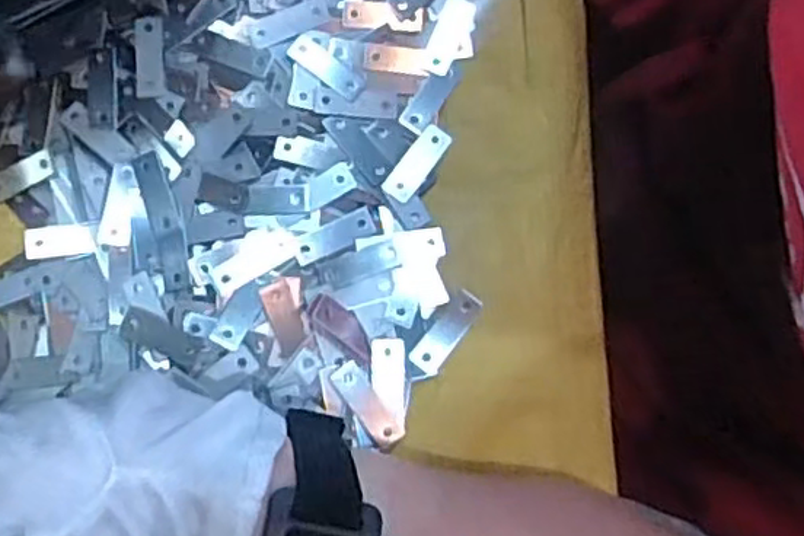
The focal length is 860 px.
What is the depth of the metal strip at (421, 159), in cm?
36.1
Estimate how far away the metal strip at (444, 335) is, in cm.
34.1
